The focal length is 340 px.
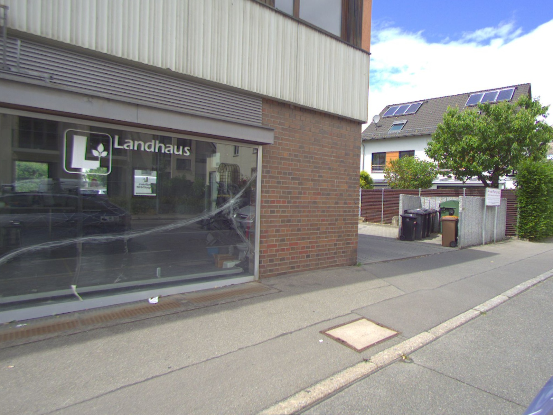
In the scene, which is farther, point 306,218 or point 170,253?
point 170,253

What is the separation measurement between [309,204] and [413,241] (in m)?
6.39

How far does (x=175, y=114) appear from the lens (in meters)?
4.58

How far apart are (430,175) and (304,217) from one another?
18327 millimetres

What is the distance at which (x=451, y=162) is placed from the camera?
583 inches

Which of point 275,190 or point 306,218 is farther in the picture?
point 306,218

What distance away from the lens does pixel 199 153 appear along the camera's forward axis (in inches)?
532

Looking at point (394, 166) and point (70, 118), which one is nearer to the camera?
point (70, 118)

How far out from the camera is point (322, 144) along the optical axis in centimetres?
666

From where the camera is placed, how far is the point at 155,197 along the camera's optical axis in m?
15.4

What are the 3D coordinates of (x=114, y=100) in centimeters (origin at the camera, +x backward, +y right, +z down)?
(-412, -192, -122)

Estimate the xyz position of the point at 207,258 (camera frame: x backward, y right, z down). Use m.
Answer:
(-7.27, -1.44, 1.02)

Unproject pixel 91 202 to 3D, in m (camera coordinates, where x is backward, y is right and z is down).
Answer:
(-13.97, -7.36, -0.19)

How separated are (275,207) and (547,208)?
486 inches

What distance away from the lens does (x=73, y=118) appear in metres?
4.21

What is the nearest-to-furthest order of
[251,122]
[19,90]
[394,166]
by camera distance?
1. [19,90]
2. [251,122]
3. [394,166]

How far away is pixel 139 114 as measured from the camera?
14.1 ft

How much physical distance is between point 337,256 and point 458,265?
2991 millimetres

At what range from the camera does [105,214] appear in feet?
46.6

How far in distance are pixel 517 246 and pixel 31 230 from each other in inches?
616

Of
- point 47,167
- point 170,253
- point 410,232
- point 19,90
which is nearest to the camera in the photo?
point 19,90

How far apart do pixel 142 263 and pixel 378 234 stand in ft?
30.0

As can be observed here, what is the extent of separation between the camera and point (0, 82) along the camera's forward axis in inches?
137
